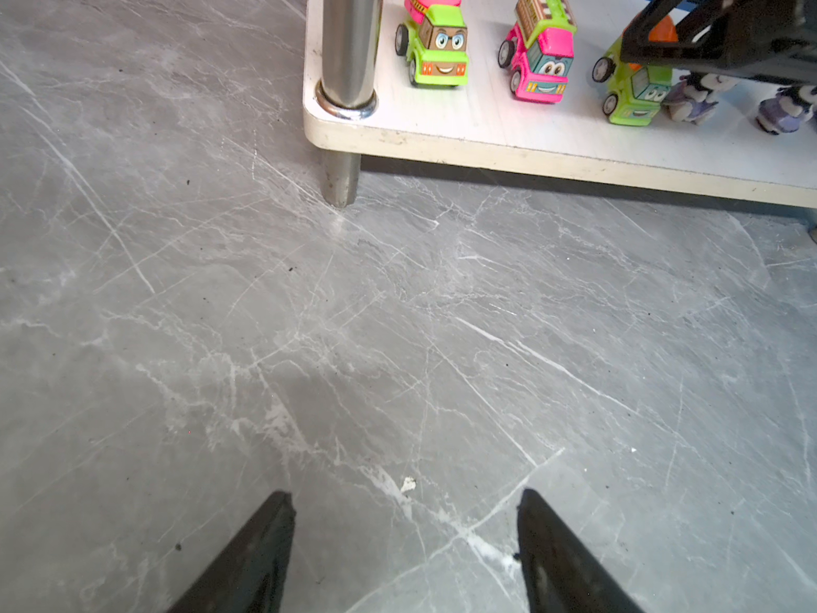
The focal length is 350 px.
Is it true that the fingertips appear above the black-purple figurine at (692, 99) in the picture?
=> no
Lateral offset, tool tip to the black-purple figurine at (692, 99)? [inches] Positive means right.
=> +7.3
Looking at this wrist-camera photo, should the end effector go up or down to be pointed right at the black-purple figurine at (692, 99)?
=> up
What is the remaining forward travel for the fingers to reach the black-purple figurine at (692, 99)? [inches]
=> 7.8
